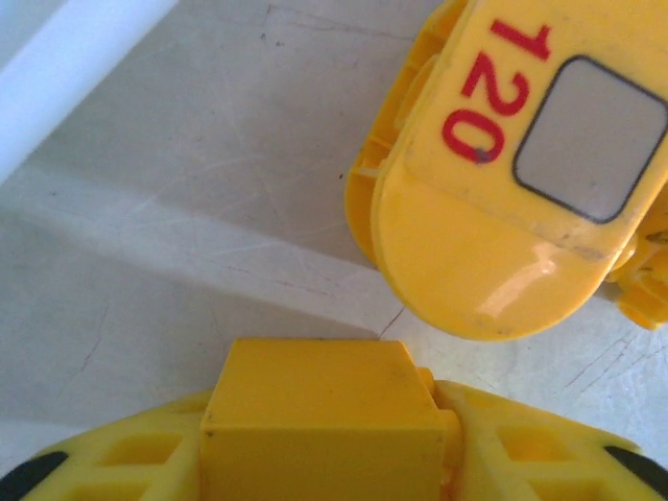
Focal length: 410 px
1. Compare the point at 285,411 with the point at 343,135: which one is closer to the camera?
the point at 285,411
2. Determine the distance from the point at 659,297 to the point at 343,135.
7.3 centimeters
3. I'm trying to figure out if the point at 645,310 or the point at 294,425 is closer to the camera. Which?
the point at 294,425
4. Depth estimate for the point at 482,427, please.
6.8 centimeters
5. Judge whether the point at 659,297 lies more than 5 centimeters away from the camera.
yes
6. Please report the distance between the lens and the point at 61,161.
8.0 centimeters
